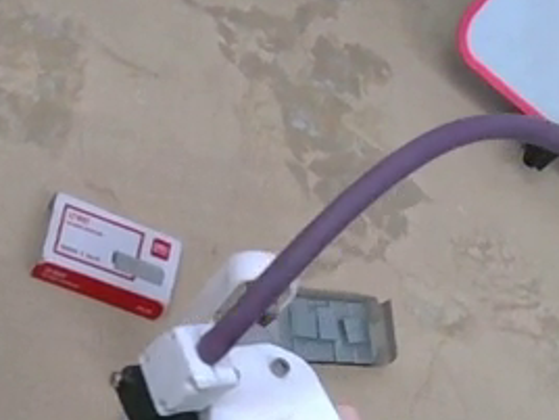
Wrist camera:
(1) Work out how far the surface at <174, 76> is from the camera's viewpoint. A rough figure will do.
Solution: 51 centimeters
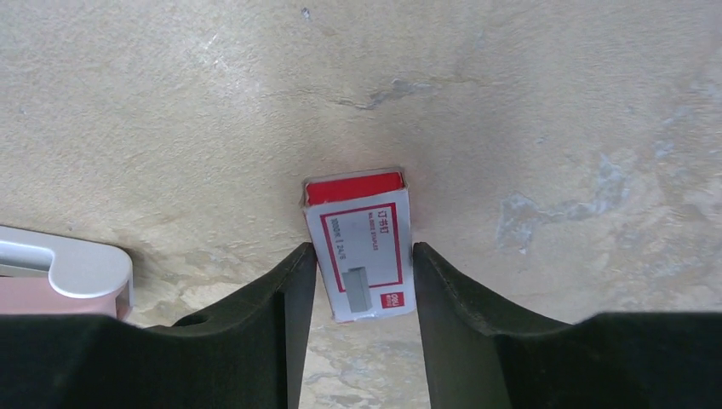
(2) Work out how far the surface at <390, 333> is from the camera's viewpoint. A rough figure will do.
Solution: 20 centimeters
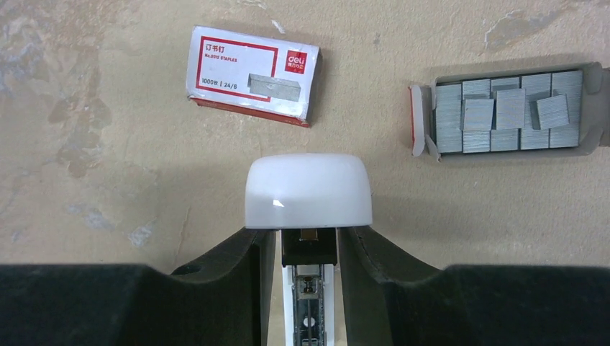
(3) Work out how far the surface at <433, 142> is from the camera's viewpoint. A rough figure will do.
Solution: 16 centimeters
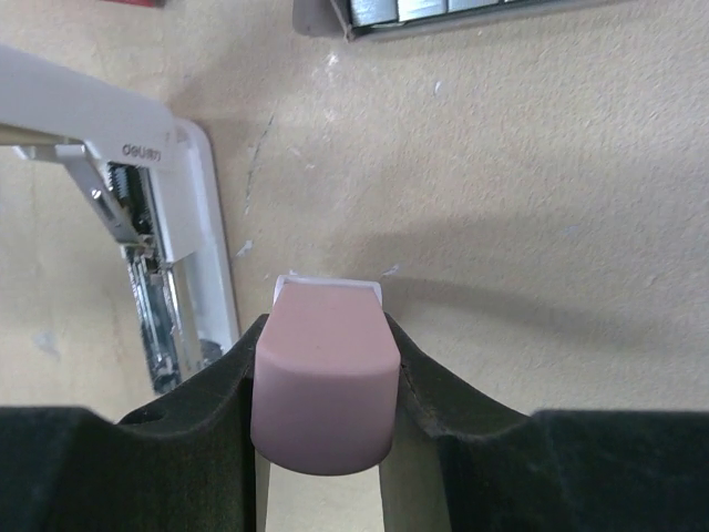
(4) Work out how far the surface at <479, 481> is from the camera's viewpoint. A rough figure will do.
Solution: 5 centimeters
